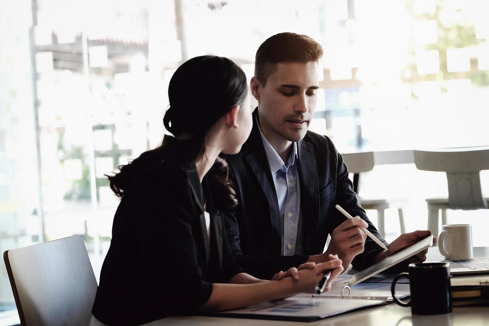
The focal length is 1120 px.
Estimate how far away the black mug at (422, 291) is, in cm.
261.5
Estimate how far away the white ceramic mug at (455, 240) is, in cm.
311.0
